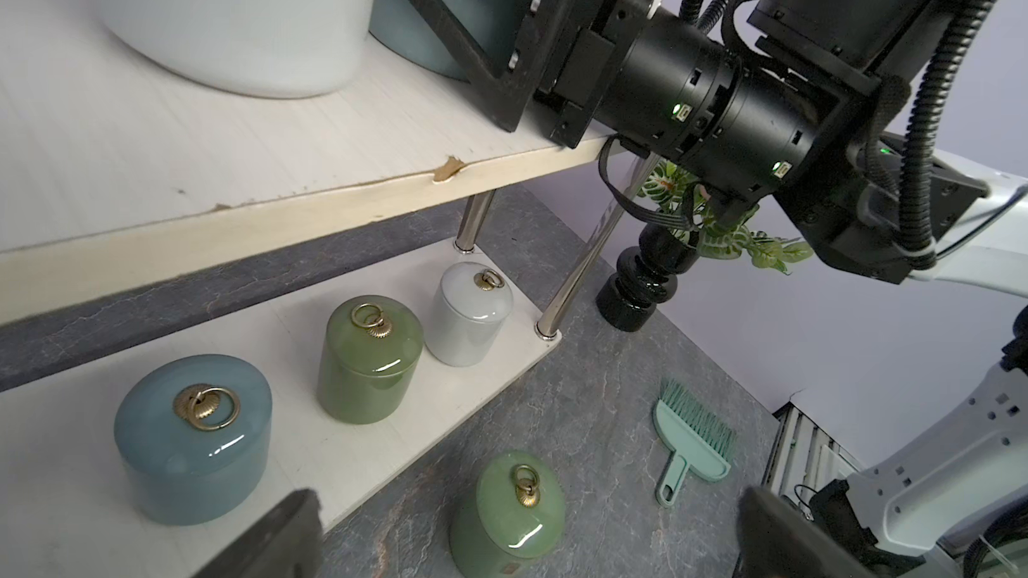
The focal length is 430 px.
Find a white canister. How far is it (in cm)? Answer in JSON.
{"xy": [474, 301], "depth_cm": 39.7}
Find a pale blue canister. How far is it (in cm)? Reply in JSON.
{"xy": [191, 425], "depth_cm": 23.8}
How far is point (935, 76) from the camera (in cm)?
16.9
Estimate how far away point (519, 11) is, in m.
0.181
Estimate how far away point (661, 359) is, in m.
0.698
